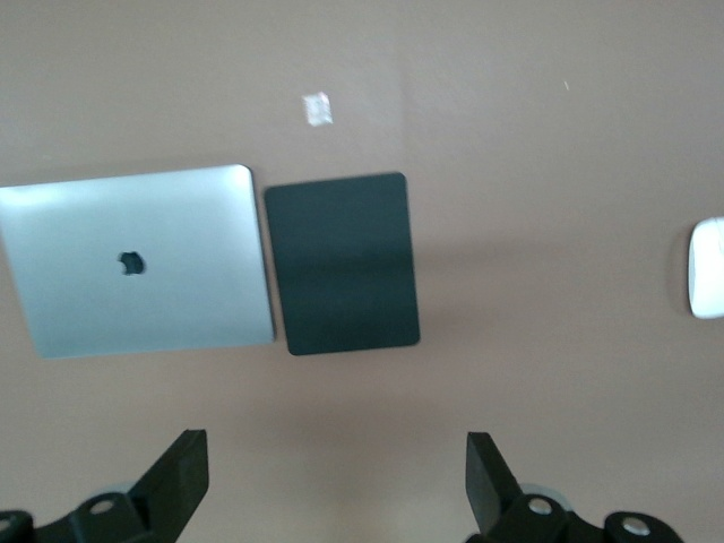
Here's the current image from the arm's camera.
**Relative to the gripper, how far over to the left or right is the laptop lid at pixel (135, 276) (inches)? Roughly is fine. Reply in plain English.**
For the fingers to line up with the laptop lid at pixel (135, 276), the hand should shift 10 inches to the left.

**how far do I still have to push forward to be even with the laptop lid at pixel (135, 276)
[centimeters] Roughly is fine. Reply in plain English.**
The approach-axis offset between the TCP and the laptop lid at pixel (135, 276) is 35 centimeters.

